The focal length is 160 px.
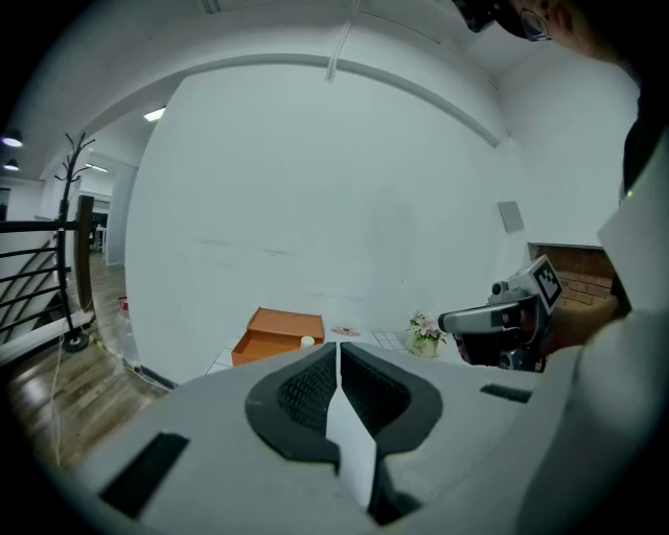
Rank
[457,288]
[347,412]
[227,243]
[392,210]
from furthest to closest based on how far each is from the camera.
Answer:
[457,288] > [392,210] > [227,243] > [347,412]

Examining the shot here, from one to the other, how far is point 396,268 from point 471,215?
23.90 inches

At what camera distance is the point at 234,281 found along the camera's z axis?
610mm

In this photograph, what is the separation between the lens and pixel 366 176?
24.99 inches

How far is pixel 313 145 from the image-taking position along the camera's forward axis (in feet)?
1.929

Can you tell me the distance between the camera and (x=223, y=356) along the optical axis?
0.357 m

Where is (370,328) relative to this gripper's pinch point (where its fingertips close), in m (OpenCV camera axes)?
(0.155, 0.243, 0.610)

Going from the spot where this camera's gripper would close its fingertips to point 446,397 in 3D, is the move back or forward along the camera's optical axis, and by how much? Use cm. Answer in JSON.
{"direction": "back", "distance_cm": 6.9}

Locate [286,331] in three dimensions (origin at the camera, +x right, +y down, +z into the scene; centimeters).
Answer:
(-15.5, 20.3, 46.1)

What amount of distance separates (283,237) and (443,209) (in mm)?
800

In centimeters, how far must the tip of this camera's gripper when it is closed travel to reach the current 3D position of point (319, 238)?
56.3

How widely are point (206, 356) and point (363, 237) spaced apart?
99.2 centimetres

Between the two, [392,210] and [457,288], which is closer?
[392,210]

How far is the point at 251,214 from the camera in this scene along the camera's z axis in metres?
0.591

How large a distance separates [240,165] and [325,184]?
38.7 centimetres

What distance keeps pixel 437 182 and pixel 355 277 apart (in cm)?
65.9

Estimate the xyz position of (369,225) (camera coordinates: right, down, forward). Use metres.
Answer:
(0.143, -0.181, 0.663)

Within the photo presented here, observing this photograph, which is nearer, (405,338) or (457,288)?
(405,338)

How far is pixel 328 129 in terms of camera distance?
585mm

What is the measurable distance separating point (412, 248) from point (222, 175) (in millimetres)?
934

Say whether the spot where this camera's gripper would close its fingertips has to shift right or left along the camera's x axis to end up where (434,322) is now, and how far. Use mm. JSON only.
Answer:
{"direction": "right", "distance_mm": 341}

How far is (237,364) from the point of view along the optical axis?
32.5 centimetres

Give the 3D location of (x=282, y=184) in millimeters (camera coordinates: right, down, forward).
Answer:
(-223, -343, 594)

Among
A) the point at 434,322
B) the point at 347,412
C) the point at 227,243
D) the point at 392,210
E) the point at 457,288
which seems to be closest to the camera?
the point at 347,412

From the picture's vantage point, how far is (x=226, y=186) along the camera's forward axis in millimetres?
560

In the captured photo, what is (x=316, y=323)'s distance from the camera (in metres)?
0.552

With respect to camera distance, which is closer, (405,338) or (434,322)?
(434,322)
